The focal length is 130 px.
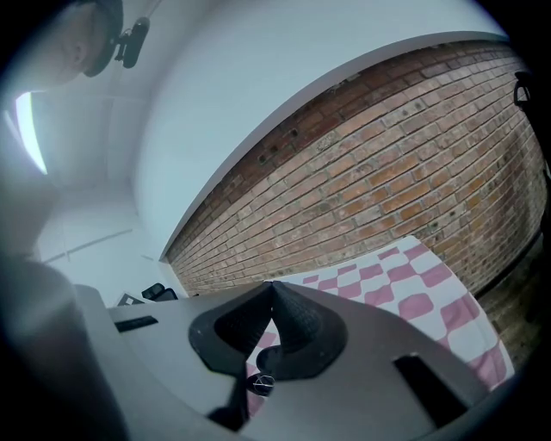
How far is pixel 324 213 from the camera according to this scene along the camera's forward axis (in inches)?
21.47

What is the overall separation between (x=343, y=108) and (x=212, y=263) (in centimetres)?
136.2

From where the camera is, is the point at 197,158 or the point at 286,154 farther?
the point at 197,158

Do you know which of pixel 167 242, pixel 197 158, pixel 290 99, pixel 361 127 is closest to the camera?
pixel 290 99

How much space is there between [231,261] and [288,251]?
0.490 meters

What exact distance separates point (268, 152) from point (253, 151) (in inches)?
3.39

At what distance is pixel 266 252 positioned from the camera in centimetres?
73.9

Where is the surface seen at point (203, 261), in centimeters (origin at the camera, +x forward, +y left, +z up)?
(112.0, 69.7, -40.6)

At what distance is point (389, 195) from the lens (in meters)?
0.411

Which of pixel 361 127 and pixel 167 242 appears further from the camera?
pixel 167 242

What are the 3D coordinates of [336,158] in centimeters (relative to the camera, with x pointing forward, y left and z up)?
(46.7, -23.8, 24.4)

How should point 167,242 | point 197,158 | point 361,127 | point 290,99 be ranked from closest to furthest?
point 290,99 → point 361,127 → point 197,158 → point 167,242

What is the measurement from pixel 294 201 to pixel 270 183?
143 mm

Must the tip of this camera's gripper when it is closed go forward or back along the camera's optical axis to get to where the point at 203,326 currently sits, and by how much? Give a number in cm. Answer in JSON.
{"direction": "back", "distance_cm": 6.6}

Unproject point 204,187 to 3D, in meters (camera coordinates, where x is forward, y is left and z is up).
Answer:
(0.659, 0.400, 0.176)

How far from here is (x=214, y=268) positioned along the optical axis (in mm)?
1054

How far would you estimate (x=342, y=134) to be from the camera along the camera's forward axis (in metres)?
0.431

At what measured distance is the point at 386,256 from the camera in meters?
0.396

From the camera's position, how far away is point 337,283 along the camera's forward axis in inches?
17.27

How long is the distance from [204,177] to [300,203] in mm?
516

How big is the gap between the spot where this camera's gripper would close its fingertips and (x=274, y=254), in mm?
629

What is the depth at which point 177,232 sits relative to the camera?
1079 mm

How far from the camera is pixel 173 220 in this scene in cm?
92.9

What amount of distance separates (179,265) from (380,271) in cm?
212.1

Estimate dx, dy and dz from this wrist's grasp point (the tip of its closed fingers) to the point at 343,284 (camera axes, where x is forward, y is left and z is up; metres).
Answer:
(0.308, -0.252, -0.186)

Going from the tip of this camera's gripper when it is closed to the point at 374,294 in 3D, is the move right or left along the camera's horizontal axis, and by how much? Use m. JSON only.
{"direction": "right", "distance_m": 0.290}
